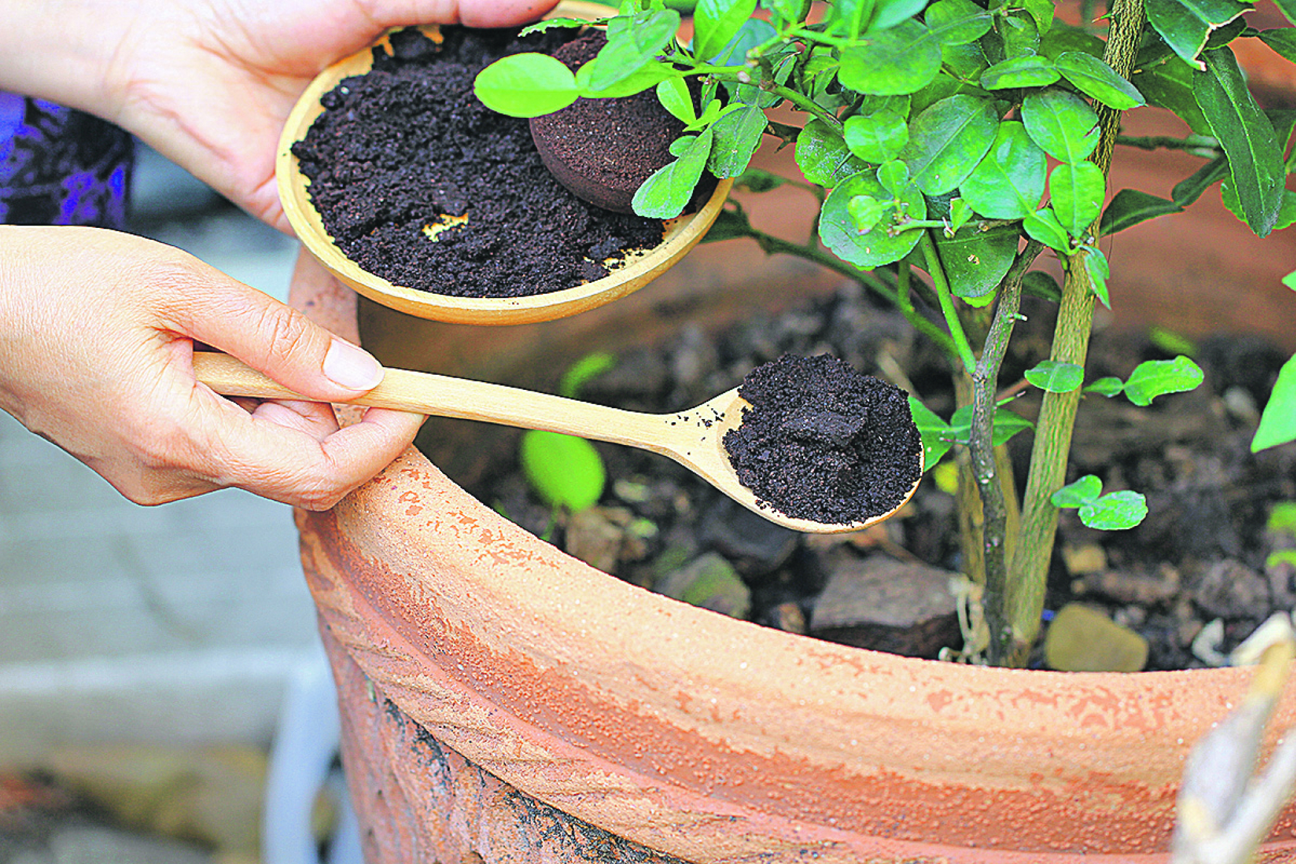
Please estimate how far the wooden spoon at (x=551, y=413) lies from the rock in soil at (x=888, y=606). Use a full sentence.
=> In the real scene, the wooden spoon at (x=551, y=413) and the rock in soil at (x=888, y=606) are separated by 13.1 centimeters, point to point.
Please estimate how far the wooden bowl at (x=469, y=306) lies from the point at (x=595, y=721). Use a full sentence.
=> In the real scene, the wooden bowl at (x=469, y=306) and the point at (x=595, y=721) are separated by 12.6 centimeters, point to point.
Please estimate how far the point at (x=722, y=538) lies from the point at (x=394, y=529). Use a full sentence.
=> In the real scene, the point at (x=722, y=538) and the point at (x=394, y=529) are separated by 16.2 centimeters, point to point.
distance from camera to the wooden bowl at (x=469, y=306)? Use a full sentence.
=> The wooden bowl at (x=469, y=306) is at a depth of 38.6 centimeters.
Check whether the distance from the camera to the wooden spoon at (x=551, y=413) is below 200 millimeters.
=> No
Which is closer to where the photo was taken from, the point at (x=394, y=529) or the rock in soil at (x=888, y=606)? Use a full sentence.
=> Of the point at (x=394, y=529) and the rock in soil at (x=888, y=606), the lower depth value goes to the point at (x=394, y=529).
